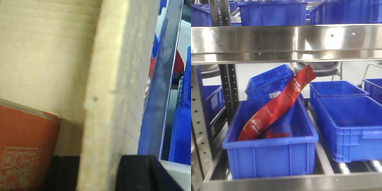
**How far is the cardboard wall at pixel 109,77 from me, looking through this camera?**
7.6 cm.

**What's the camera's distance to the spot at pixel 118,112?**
8.3 cm.

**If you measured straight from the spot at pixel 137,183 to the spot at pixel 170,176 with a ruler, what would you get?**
1.2 cm.

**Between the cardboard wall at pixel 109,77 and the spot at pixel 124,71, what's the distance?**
1.0 cm.

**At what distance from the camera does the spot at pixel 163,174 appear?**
9.9 cm.

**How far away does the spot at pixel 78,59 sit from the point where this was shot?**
27.8 cm.

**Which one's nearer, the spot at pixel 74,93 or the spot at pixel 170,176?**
The spot at pixel 170,176.

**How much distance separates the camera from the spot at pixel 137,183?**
9.2 cm.

